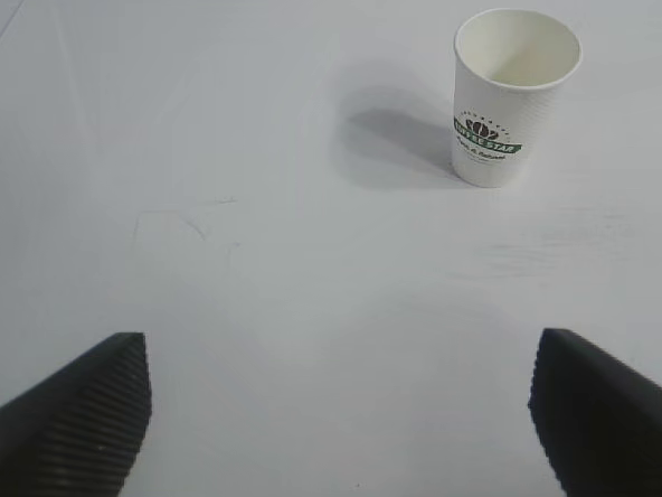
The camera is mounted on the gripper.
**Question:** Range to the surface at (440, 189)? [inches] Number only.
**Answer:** 18.9

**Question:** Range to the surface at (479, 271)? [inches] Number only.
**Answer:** 17.1

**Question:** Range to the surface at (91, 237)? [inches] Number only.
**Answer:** 18.4

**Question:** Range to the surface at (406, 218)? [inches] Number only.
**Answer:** 18.3

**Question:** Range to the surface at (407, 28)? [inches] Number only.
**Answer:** 23.6

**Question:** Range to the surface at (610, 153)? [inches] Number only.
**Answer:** 19.4

